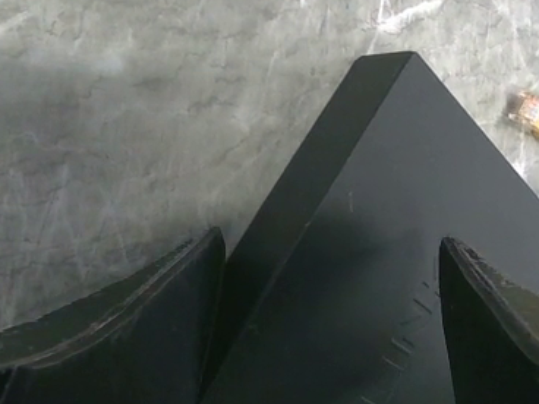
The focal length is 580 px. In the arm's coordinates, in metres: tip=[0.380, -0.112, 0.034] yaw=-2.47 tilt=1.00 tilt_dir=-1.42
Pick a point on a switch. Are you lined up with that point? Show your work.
Switch: at (384, 265)
Where the gripper would land, going straight down: (329, 248)
Gap right in the picture ~ 0.015 m
Gap up in the picture ~ -0.005 m
Picture right, in the arm's axes = (cos(yaw), sin(yaw)) = (cos(-2.47), sin(-2.47)) = (-0.783, -0.622)
Picture up, in the arm's axes = (-sin(yaw), cos(yaw)) = (0.622, -0.783)
Move = gap right * picture right + gap up * picture up = 0.015 * (-0.783, -0.622) + (-0.005) * (0.622, -0.783) = (-0.015, -0.005) m
Target = tip + move = (0.380, -0.112) + (-0.015, -0.005) = (0.365, -0.117) m
Distance to move = sqrt((-0.015)**2 + (-0.005)**2) = 0.016 m
Lined up (within 0.02 m)? 0.016 < 0.02, so yes
